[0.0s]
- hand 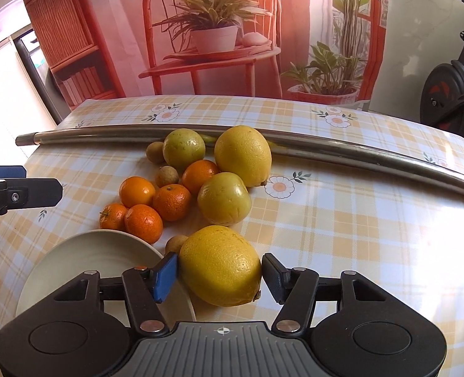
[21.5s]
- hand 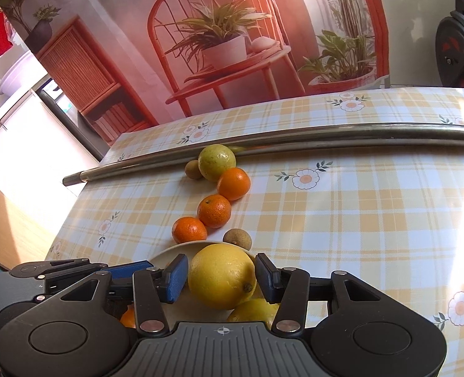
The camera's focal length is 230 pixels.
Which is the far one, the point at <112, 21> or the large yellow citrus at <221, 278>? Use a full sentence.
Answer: Measured from the camera, the farther of the point at <112, 21> and the large yellow citrus at <221, 278> is the point at <112, 21>.
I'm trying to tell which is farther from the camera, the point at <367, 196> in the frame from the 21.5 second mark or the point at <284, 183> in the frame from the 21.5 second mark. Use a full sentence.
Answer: Depth comparison of the point at <367, 196> in the frame from the 21.5 second mark and the point at <284, 183> in the frame from the 21.5 second mark: the farther is the point at <284, 183> in the frame from the 21.5 second mark.
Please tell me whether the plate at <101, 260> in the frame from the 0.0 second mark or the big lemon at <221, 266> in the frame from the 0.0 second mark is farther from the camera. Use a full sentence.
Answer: Of the plate at <101, 260> in the frame from the 0.0 second mark and the big lemon at <221, 266> in the frame from the 0.0 second mark, the more distant from the viewpoint is the plate.
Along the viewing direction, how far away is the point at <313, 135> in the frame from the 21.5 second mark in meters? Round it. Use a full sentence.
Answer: The camera sees the point at <313, 135> in the frame from the 21.5 second mark at a depth of 0.26 m.
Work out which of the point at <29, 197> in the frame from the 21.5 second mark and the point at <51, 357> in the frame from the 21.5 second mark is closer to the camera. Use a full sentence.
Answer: Depth-wise, of the point at <29, 197> in the frame from the 21.5 second mark and the point at <51, 357> in the frame from the 21.5 second mark, the nearer is the point at <51, 357> in the frame from the 21.5 second mark.
